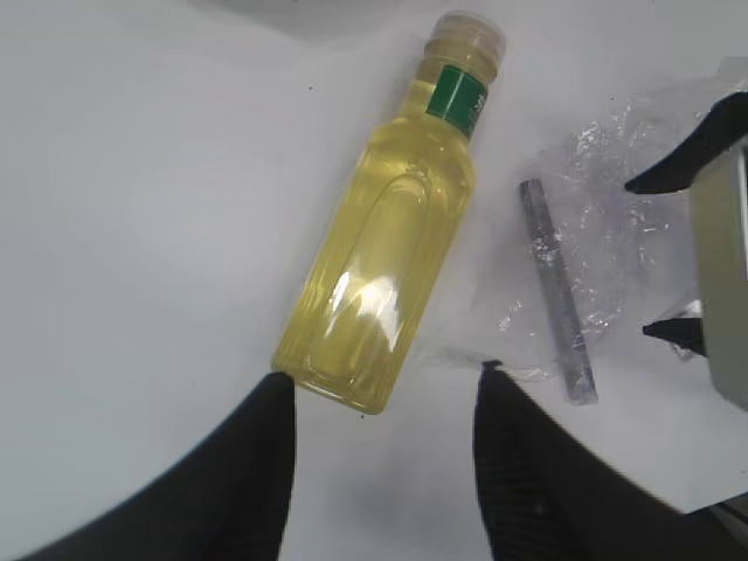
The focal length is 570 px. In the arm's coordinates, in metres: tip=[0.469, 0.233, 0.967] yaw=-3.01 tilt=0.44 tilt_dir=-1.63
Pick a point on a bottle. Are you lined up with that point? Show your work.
Bottle: pixel (357, 314)
Where the gripper would land: (352, 350)
Gap right in the picture ≈ 0.001 m
Gap up in the picture ≈ 0.017 m
Picture right, in the arm's axes = (cos(yaw), sin(yaw)) = (cos(-3.01), sin(-3.01)) = (-0.991, -0.131)
Picture up, in the arm's axes = (-sin(yaw), cos(yaw)) = (0.131, -0.991)
Move = gap right × picture right + gap up × picture up = 0.001 × (-0.991, -0.131) + 0.017 × (0.131, -0.991) = (0.001, -0.017) m
Target = tip + move = (0.469, 0.233) + (0.001, -0.017) = (0.470, 0.216) m
Distance to move = √(0.001² + (-0.017)²) = 0.017 m
Lined up (within 0.02 m)? 0.017 < 0.02, so yes
